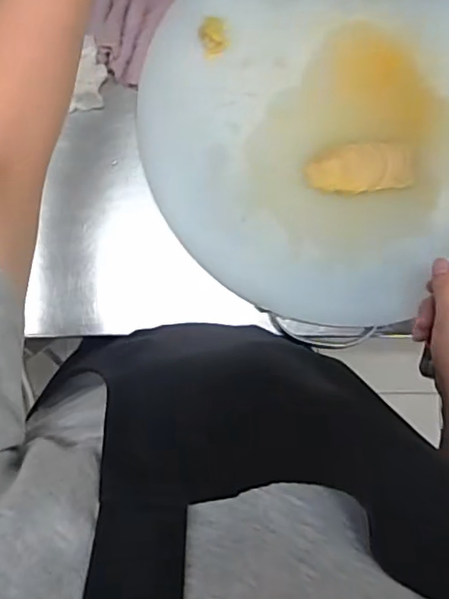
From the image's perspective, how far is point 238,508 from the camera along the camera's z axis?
212 millimetres

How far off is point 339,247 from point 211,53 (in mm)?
207

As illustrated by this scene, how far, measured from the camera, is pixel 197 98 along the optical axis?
1.552 ft

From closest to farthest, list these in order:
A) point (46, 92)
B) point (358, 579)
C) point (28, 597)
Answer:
1. point (28, 597)
2. point (358, 579)
3. point (46, 92)

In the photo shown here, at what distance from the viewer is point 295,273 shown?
0.491m

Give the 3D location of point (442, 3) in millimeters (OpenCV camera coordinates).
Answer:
(201, -273, 488)

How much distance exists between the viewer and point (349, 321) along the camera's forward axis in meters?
0.500

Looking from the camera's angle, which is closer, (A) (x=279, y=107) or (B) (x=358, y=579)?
(B) (x=358, y=579)

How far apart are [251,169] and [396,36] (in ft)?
0.615

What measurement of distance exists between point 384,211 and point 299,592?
35.7 centimetres

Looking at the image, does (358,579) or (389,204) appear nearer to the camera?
(358,579)

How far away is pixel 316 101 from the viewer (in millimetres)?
482

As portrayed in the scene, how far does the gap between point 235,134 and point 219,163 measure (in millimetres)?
28

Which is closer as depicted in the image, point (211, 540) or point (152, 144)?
point (211, 540)

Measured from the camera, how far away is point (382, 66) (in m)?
0.490

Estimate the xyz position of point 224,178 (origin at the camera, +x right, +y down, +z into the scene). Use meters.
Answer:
(0.000, -0.108, 0.477)

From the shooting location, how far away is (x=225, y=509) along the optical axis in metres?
0.209

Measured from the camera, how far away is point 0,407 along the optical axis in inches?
8.19

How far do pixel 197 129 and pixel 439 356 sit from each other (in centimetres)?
26.8

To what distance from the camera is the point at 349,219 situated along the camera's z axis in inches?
19.21

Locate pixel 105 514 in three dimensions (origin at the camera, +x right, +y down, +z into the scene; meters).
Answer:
(-0.040, 0.069, 0.190)

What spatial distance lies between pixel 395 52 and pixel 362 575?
1.441ft

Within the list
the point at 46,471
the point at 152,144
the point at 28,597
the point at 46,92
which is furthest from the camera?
the point at 152,144
